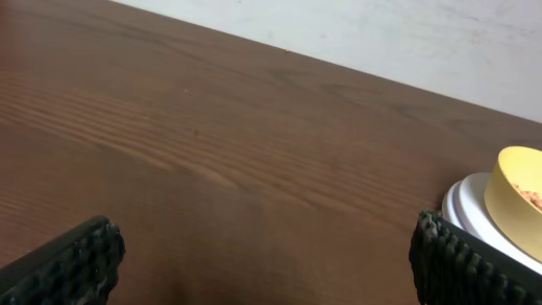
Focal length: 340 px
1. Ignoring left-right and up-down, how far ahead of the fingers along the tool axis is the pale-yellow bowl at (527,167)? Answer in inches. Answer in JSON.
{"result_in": 8.2}
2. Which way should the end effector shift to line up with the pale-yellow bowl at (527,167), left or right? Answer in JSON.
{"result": "right"}
